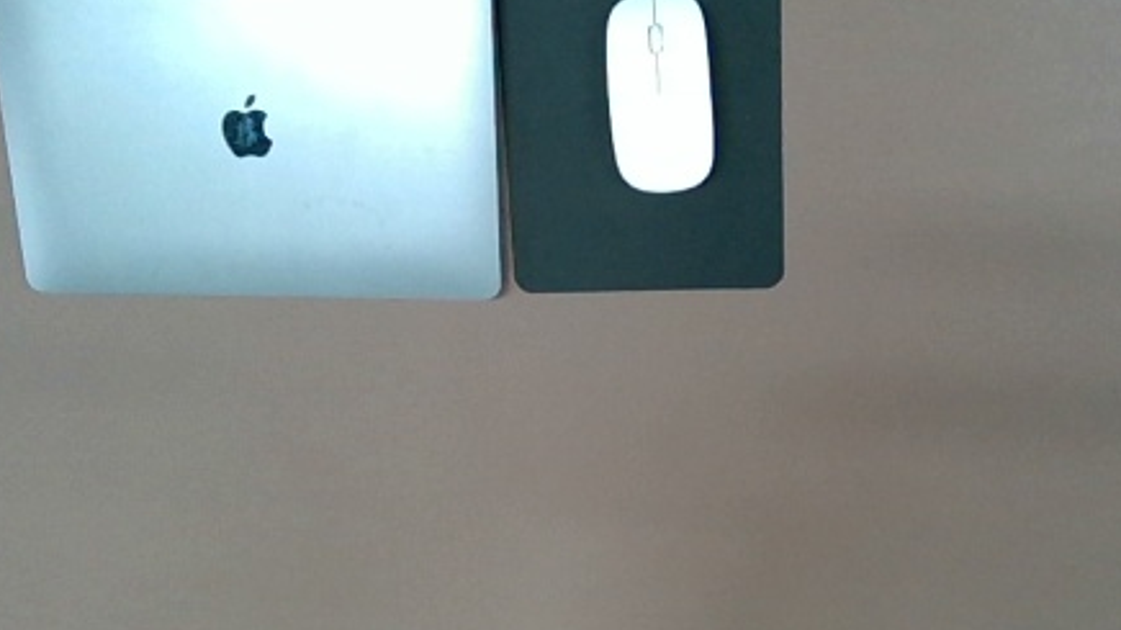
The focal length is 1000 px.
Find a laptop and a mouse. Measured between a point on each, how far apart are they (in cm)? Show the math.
Laptop: at (242, 111), depth ≈ 58.9 cm
Mouse: at (659, 104), depth ≈ 57.3 cm
Gap across the image ≈ 24.8 cm
Depth gap = 58.9 - 57.3 = 1.6 cm
Distance = sqrt(gap across the image^2 + depth gap^2) = sqrt(24.8^2 + 1.6^2) = 24.9 cm
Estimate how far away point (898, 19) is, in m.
0.568
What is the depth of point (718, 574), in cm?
65.0
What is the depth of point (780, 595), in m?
0.652
